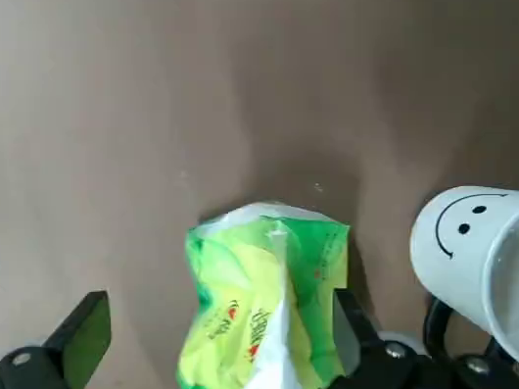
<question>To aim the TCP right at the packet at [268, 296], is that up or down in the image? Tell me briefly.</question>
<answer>Head down to aim at the packet at [268, 296].</answer>
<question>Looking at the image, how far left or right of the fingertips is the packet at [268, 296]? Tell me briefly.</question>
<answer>2.1 cm right or so.</answer>
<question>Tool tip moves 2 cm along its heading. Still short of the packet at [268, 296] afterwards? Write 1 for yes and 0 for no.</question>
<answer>1</answer>
